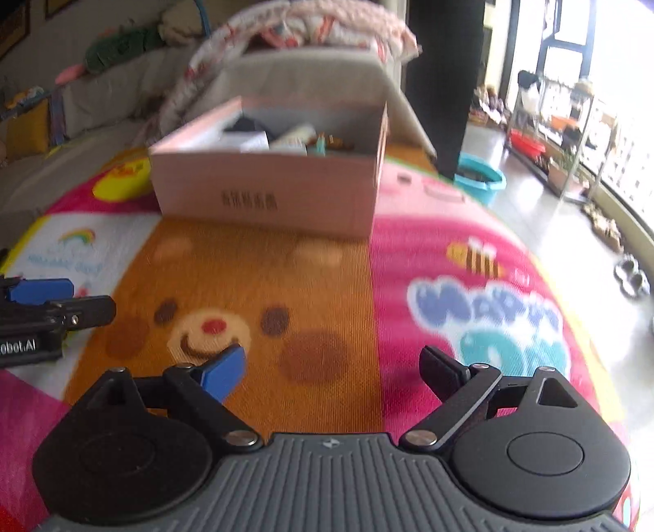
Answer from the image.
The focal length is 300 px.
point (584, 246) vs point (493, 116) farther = point (493, 116)
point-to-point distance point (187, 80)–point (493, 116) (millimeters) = 3052
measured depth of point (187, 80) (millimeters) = 419
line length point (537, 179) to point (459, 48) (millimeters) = 1468
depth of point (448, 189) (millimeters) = 309
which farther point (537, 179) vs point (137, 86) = point (537, 179)
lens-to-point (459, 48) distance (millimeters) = 681
